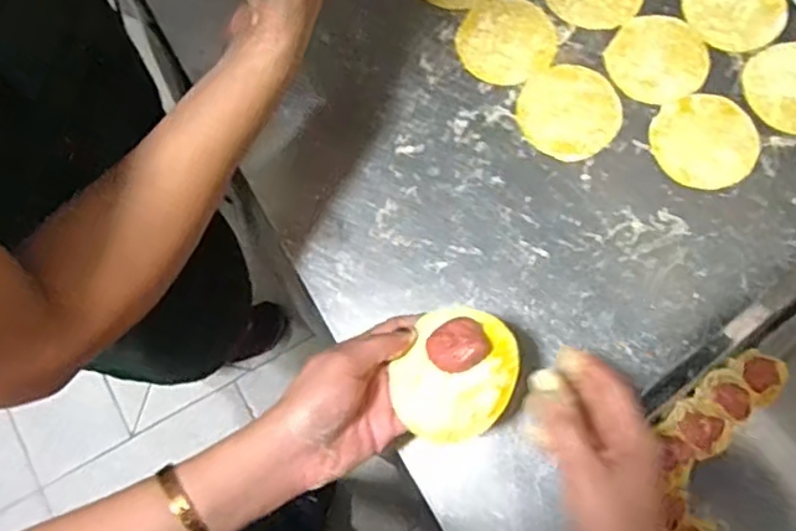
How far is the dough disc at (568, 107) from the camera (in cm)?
58.6
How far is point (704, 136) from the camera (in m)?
0.576
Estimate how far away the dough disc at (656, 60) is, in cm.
59.8
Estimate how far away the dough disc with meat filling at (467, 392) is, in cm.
43.5
